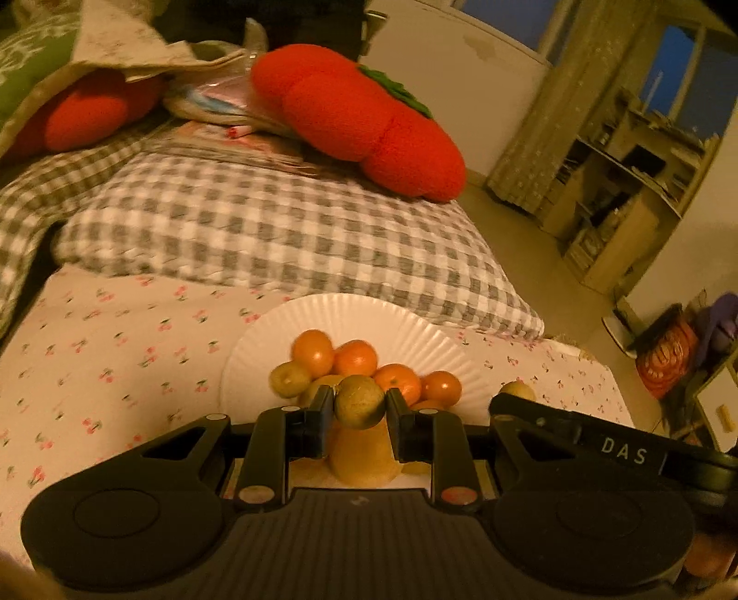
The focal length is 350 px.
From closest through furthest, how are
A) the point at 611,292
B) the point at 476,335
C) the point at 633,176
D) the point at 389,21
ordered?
the point at 476,335
the point at 633,176
the point at 389,21
the point at 611,292

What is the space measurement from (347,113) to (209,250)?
21.4 centimetres

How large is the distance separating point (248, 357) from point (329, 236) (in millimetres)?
158

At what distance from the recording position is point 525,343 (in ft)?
1.34

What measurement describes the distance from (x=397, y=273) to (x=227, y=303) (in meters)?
0.17

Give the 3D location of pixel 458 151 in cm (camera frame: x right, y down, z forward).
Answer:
(15.2, -25.0, 46.4)

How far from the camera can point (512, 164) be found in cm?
186.9

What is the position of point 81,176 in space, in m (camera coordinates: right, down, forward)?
(-0.341, -0.173, 0.294)

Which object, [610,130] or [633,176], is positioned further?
[610,130]

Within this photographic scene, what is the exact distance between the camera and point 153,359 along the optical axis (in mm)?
240

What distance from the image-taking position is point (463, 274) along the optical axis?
0.38 meters

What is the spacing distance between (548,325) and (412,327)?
1165mm

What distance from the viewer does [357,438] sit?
195 mm

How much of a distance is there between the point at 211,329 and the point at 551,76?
2302 millimetres

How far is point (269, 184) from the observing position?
0.35 m

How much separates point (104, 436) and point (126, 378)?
0.05 meters

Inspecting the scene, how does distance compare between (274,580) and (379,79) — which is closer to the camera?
(274,580)

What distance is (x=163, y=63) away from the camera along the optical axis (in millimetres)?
298

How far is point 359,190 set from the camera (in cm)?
41.1

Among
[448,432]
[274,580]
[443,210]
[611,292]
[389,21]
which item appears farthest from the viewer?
[611,292]

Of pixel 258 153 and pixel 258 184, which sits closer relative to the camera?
pixel 258 184

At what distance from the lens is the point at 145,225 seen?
0.27 m

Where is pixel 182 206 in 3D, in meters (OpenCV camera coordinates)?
(-0.168, -0.105, 0.287)
